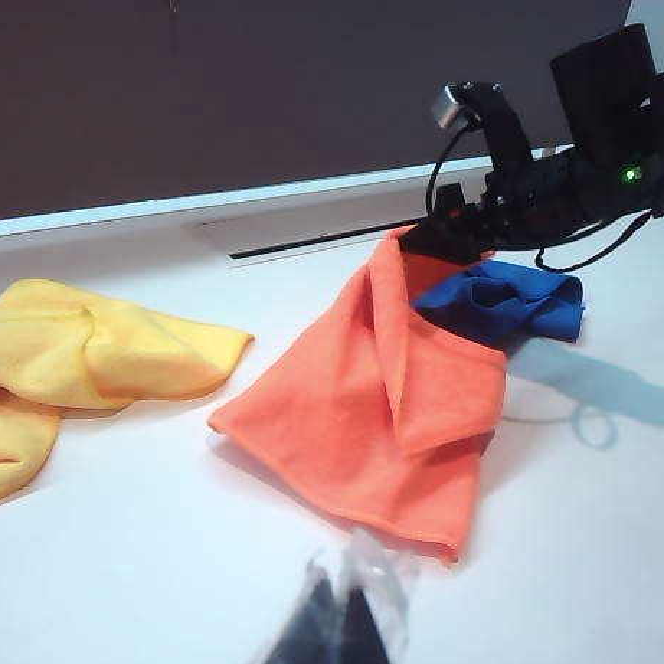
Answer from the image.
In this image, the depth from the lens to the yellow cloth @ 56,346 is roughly 47 centimeters.
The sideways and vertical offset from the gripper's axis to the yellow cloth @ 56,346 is 24 centimeters left and 15 centimeters down.
